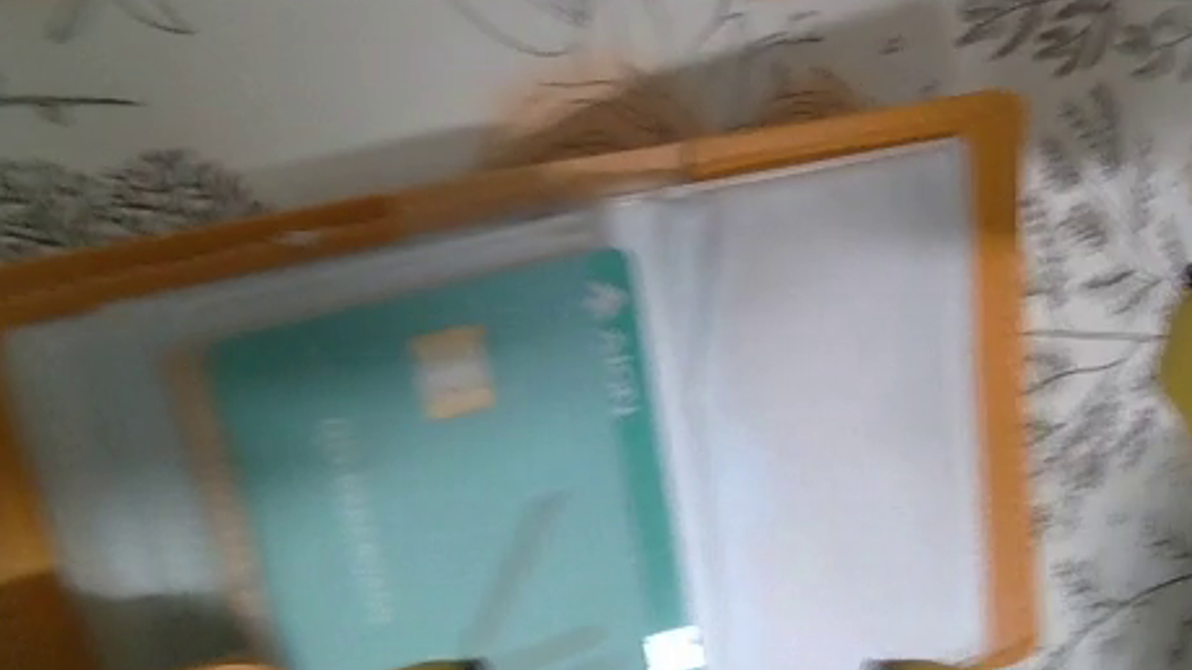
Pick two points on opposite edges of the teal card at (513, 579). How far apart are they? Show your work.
Real size ≈ 5.6 cm
Opposite edges: (270, 641), (673, 540)
Size in the image = √((673 − 270)² + (641 − 540)²) = 415 px
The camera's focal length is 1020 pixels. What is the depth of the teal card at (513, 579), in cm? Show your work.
Distance = focal length × real size / size in the image = 1020 × 5.6 / 415 = 13.8 cm
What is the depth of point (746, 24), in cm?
16.1
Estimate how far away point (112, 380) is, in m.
0.114
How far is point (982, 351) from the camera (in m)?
0.181
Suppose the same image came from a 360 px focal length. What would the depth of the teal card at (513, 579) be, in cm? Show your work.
Distance = focal length × real size / size in the image = 360 × 5.6 / 415 = 4.9 cm
